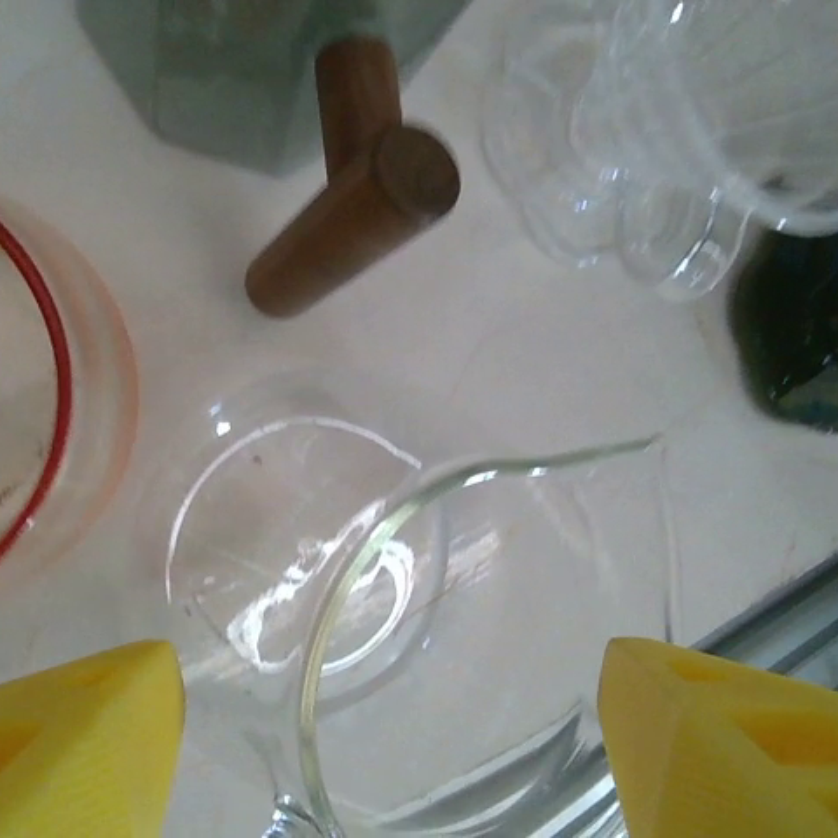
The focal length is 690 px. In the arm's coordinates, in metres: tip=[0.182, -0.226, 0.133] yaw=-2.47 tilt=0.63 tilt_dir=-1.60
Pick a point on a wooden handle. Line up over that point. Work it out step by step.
Wooden handle: pixel (391, 192)
Spot straight below the gripper: (219, 548)
Offset right in the image ≈ 0.011 m
Offset up in the image ≈ 0.075 m
Image right, in the arm's axes = (cos(yaw), sin(yaw)) = (cos(-2.47), sin(-2.47)) = (-0.783, -0.622)
Image up, in the arm's axes = (-sin(yaw), cos(yaw)) = (0.622, -0.783)
Move = offset right × image right + offset up × image up = 0.011 × (-0.783, -0.622) + 0.075 × (0.622, -0.783) = (0.038, -0.066) m
Goal = tip + move = (0.182, -0.226) + (0.038, -0.066) = (0.220, -0.292) m
Distance to move = √(0.038² + (-0.066)²) = 0.076 m
Lined up already (within 0.02 m)? 0.076 ≥ 0.02, so no
